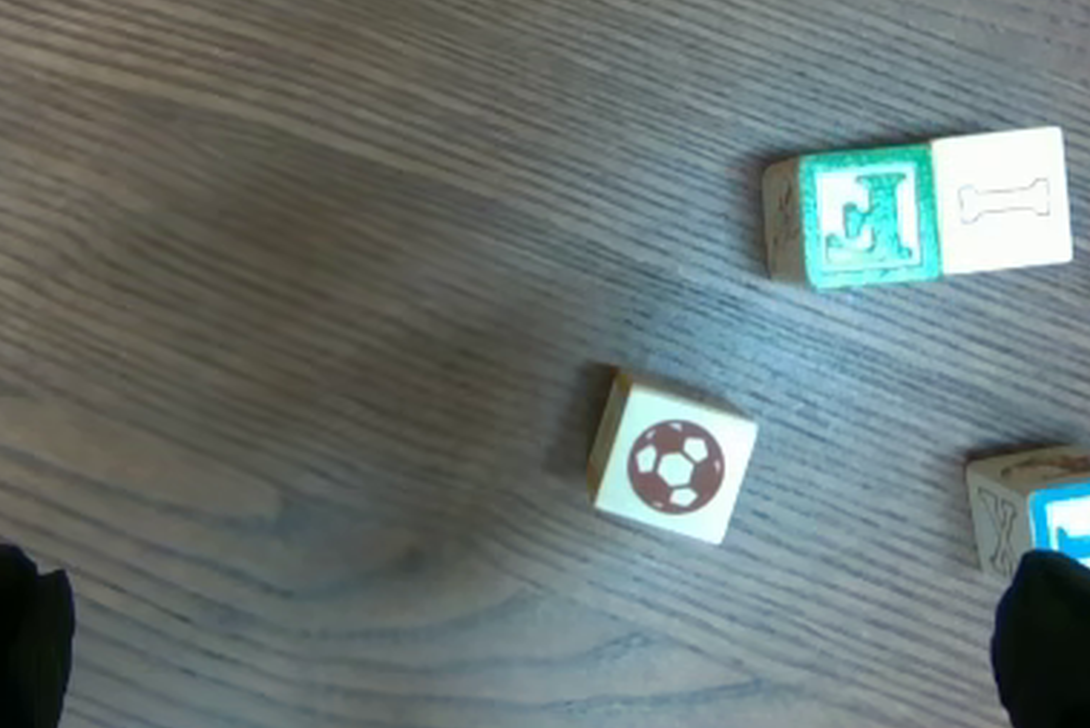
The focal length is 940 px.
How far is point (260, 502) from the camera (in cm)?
24.3
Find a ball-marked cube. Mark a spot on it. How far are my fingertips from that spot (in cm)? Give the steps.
Where the fingertips would meet: at (487, 605), depth ≈ 9.5 cm
Ball-marked cube: at (671, 456), depth ≈ 21.1 cm
Ahead = object depth − fingertip depth = 21.1 − 9.5 = 11.6 cm
Right of the fingertips ≈ 4.0 cm
Down from the fingertips ≈ 0.7 cm
Straight-line distance = √(ahead² + right² + down²) = √(11.6² + 4.0² + 0.7²) = 12.3 cm
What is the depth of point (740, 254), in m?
0.240
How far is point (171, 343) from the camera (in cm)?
24.2
